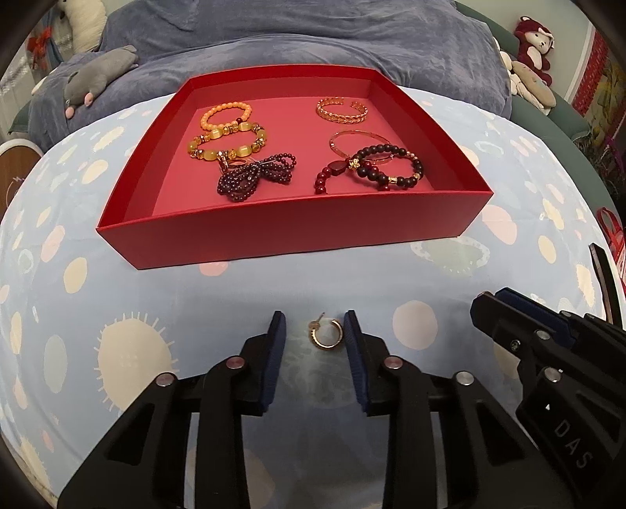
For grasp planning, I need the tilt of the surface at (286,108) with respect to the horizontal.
1°.

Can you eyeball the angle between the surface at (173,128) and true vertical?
1°.

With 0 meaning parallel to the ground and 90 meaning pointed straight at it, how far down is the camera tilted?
60°.

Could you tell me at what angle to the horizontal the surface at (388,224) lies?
90°.

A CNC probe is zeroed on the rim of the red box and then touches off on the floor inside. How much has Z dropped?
4.8 cm.

